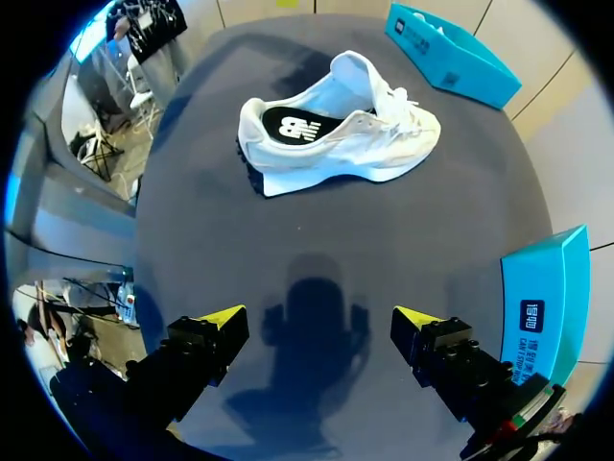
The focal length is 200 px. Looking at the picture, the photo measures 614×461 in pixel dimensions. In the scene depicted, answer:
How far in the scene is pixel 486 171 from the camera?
28.6 centimetres

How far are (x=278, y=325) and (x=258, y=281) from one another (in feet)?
0.198

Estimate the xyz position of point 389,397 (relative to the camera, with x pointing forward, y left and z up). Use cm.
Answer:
(21.1, -10.1, -23.4)

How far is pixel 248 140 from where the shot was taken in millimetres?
181

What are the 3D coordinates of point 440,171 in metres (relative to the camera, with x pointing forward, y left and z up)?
(0.279, -0.199, 0.107)

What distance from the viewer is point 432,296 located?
0.792 ft

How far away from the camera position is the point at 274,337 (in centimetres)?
22.8

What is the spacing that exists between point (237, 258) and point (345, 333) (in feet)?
0.553

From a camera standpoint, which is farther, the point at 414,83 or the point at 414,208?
the point at 414,83

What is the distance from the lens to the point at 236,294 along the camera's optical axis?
0.779 feet

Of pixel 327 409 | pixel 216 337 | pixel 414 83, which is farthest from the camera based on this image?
pixel 414 83

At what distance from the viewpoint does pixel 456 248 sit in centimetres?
25.5

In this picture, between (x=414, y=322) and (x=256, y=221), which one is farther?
(x=256, y=221)

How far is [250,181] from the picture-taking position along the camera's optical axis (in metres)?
0.267

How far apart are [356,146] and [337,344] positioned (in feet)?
0.765

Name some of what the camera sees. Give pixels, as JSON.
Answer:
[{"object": "shoe", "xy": [337, 125]}]

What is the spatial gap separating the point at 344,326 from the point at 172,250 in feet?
0.888

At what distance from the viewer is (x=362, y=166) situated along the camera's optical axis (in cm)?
23.2
